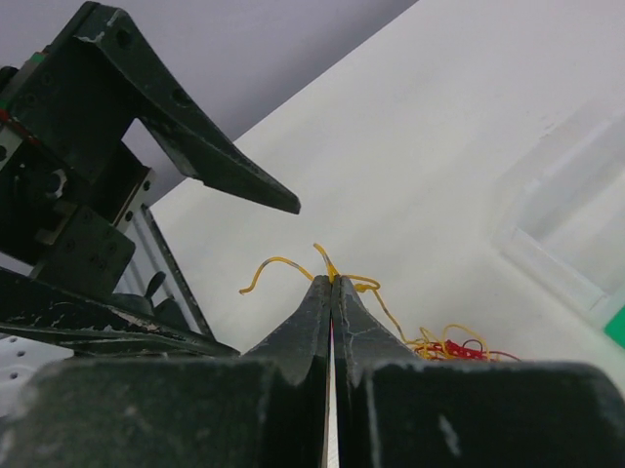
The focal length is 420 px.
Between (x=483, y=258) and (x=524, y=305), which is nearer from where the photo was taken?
(x=524, y=305)

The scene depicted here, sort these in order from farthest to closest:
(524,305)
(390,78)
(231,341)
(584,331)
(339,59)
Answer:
(339,59) > (390,78) > (231,341) > (524,305) > (584,331)

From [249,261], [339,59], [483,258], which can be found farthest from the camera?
[339,59]

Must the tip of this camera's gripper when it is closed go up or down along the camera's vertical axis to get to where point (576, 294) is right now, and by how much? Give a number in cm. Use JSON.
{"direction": "down", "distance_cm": 3.5}

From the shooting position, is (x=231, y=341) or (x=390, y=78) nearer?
(x=231, y=341)

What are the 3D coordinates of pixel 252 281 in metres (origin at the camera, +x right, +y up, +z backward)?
(-0.072, -0.058, -0.521)

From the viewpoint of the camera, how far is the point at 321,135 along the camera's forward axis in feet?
1.969

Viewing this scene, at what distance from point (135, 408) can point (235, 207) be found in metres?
0.569

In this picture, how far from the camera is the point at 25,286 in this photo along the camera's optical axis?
15.4cm

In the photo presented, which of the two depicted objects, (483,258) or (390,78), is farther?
(390,78)

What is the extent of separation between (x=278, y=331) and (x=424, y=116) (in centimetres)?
51.0

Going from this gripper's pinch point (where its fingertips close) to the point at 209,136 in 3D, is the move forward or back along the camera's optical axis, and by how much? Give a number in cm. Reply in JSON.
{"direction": "forward", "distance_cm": 5.2}

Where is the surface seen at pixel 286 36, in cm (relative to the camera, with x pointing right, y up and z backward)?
(-3.9, 30.1, -64.5)

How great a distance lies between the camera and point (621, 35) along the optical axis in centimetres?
49.9

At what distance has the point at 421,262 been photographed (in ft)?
1.480

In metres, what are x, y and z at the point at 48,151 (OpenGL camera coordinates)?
(-0.104, 0.033, -0.171)

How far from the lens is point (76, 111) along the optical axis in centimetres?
17.6

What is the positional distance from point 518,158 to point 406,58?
244 millimetres

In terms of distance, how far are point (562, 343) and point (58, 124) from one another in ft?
1.323

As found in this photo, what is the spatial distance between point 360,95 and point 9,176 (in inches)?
20.30

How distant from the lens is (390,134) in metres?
0.556

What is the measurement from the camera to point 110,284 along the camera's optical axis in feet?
0.715

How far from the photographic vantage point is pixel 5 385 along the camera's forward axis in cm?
34.1

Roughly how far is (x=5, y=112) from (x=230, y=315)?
383mm

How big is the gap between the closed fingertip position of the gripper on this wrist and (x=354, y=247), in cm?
34.5

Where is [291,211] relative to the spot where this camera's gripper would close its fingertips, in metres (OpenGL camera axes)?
(-0.018, 0.030, -0.081)

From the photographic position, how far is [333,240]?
1.662 ft
